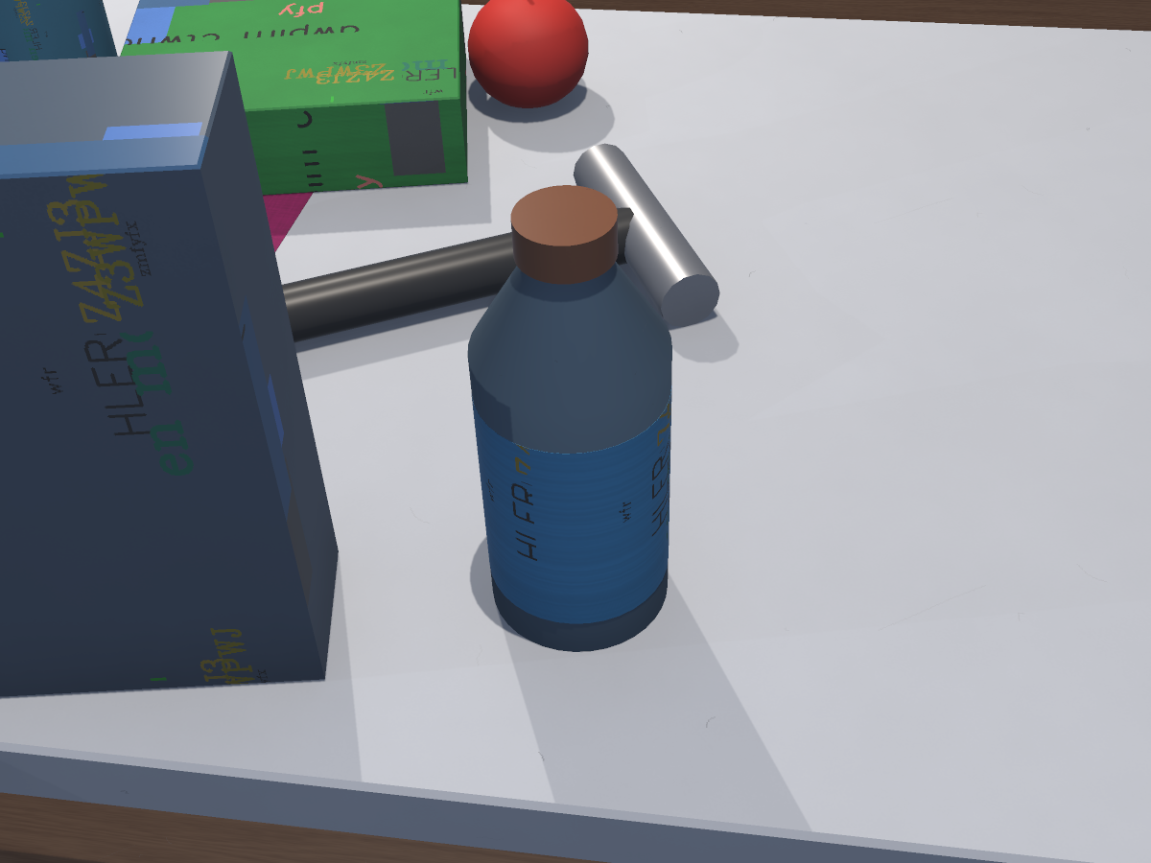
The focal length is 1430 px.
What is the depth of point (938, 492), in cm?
53.4
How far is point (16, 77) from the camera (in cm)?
37.7
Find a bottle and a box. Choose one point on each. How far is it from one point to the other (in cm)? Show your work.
Bottle: at (573, 431), depth ≈ 41.5 cm
Box: at (333, 84), depth ≈ 67.7 cm
Gap in the image plane ≈ 20.0 cm
Depth gap = 67.7 - 41.5 = 26.2 cm
Total distance = sqrt(gap in the image plane^2 + depth gap^2) = sqrt(20.0^2 + 26.2^2) = 33.0 cm
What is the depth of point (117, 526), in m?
0.424
